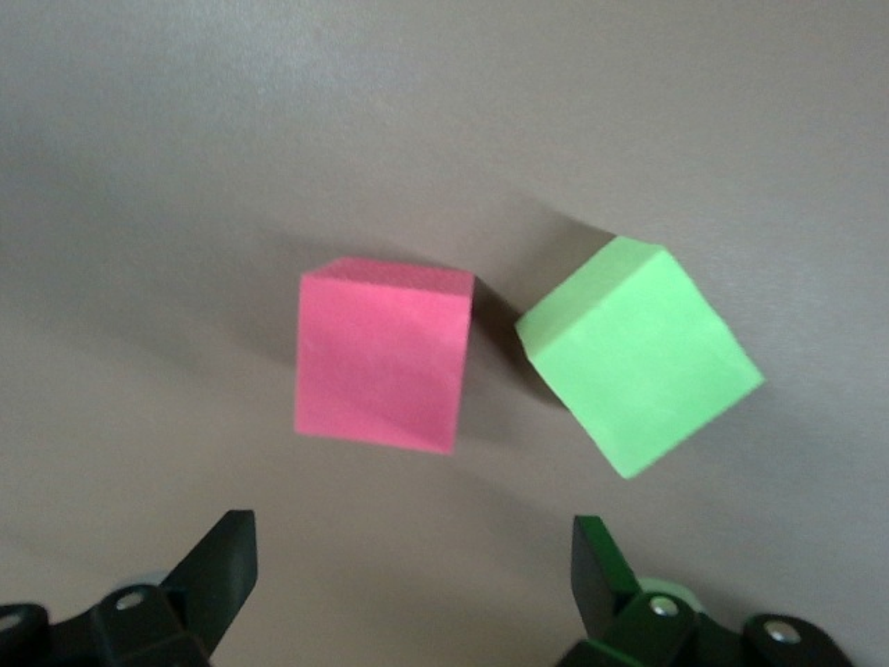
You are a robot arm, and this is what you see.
Pushing the bright pink matte foam cube at pixel (384, 325) in a straight line until it touches the green cube at pixel (628, 343): which way does the bright pink matte foam cube at pixel (384, 325) travel in the camera's view, right or left?
Options: left | right
right
Within the frame, could more equal-width items be lined up side by side to the right of the green cube at pixel (628, 343) than to its left?
Options: no | yes
no
